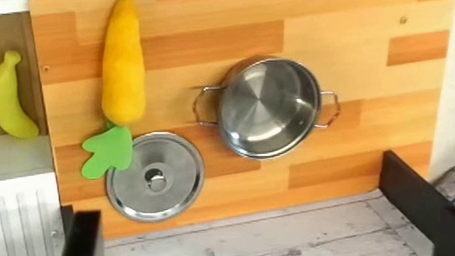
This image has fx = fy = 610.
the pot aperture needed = 0.10 metres.
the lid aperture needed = 0.10 metres.
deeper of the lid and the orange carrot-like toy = The lid.
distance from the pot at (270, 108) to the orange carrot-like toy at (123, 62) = 0.15 metres.
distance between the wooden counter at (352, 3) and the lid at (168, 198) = 0.25 metres.
